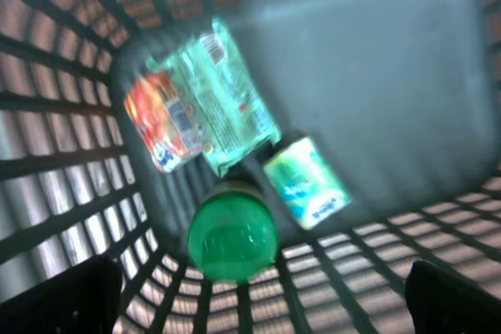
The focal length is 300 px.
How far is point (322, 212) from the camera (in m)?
0.28
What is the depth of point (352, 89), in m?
0.30
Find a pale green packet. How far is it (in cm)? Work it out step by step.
Location: (205, 68)
Endpoints: (185, 44), (251, 150)
Size in the image = sqrt((251 - 185)**2 + (150 - 44)**2) = 125 px
Physical size ~ 11.1 cm
Depth = focal length * physical size / size in the image = 300 * 11.1 / 125 = 26.6 cm
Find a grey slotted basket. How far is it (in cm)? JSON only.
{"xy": [54, 208], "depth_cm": 17.4}
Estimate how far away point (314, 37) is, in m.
0.29
